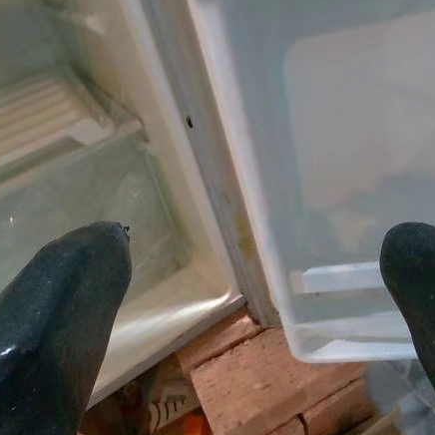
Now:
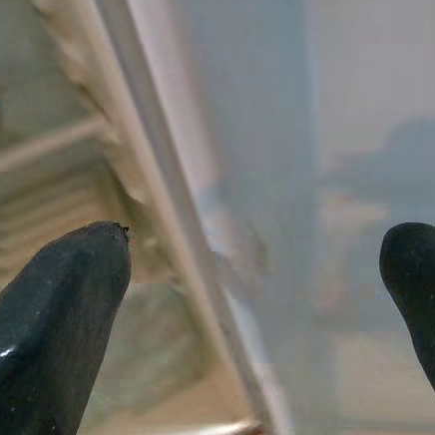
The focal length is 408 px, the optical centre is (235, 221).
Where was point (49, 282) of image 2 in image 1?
on the gripper
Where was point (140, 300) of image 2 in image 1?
[112, 161]
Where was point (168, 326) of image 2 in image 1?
[143, 199]
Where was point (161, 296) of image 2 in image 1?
[133, 158]
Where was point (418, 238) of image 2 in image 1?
on the gripper
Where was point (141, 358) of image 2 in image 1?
hidden
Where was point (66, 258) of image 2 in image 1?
on the gripper
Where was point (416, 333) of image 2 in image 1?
on the gripper
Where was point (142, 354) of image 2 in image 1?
hidden
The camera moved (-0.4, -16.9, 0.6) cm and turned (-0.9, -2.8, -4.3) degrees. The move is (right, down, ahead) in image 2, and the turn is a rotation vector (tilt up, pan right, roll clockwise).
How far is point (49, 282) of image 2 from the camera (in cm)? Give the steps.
In image 1: it moves with the camera, so can't triangulate
Depth ≈ 6.6 cm
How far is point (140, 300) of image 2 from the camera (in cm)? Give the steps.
In image 1: (112, 161)
Lens distortion: small
With the camera's turn undone = (112, 161) rotated by (0.9, 2.8, 4.3) degrees = (138, 147)
Disparity in y = 147 − 300 = -153 px
Pixels from centre = 147 − 221 = -74 px
Depth = (focal length × move down − pixels from centre × move ahead) ÷ disparity = (408 × (-16.9) − (-74) × 0.6) ÷ (-153) = (-6895.2 − (-44.4)) ÷ (-153) = -6850.8 ÷ (-153) = 44.8 cm
